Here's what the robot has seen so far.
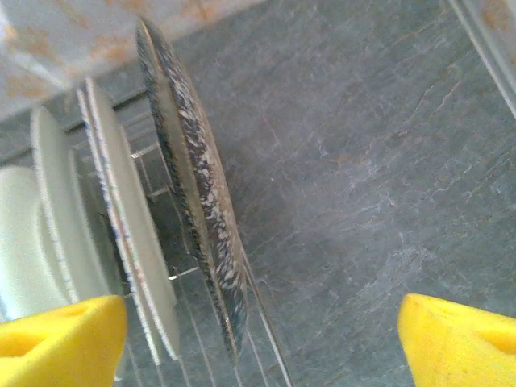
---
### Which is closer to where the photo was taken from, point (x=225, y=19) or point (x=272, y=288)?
Going with point (x=272, y=288).

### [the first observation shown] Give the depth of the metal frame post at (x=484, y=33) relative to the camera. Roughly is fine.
It's 16 inches away.

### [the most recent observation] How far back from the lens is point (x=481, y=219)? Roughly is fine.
Its depth is about 14 inches.

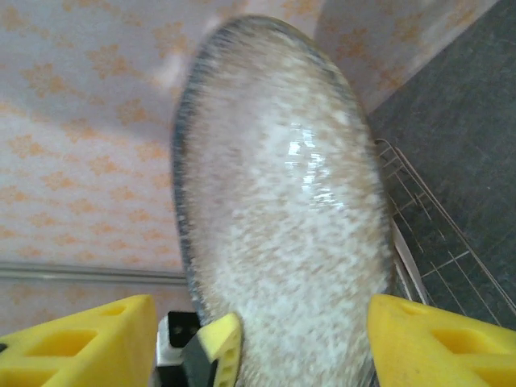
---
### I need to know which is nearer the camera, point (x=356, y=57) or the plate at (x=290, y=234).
The plate at (x=290, y=234) is the nearer one.

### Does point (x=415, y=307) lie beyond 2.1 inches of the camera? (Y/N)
Y.

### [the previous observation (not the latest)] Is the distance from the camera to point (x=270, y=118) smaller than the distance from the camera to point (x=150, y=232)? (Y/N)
N.

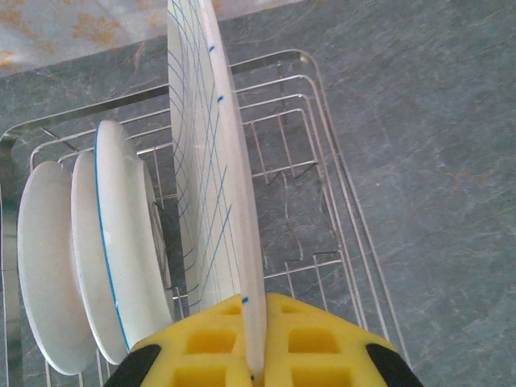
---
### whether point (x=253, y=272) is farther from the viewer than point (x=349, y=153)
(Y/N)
N.

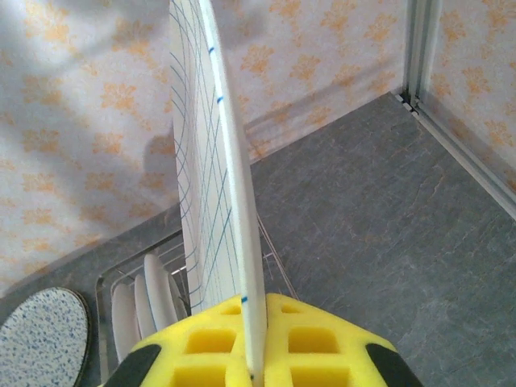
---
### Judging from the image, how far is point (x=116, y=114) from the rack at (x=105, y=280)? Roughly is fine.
That's roughly 15 inches.

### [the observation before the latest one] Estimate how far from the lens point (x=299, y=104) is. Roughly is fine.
Point (x=299, y=104) sits about 15 inches away.

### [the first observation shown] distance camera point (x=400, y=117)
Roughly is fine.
The depth is 15 inches.

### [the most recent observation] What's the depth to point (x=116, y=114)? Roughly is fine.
That's 19 inches.

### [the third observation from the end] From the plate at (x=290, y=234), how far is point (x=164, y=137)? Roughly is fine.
Just about 18 inches.

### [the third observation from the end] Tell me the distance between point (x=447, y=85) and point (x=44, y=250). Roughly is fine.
About 37 inches.

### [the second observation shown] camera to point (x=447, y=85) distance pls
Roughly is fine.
Approximately 21 inches.

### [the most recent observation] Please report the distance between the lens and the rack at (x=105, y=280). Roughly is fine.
Estimated at 26 inches.

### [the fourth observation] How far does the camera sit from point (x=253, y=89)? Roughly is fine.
Point (x=253, y=89) sits about 21 inches away.

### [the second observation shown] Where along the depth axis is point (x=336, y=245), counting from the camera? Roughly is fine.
6 inches.

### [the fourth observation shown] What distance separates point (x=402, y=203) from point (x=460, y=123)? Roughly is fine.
8 inches

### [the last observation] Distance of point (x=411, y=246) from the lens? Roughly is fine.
About 20 inches.

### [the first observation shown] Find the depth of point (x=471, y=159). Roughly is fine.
15 inches or so.

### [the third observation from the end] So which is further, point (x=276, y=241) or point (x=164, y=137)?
Point (x=164, y=137).

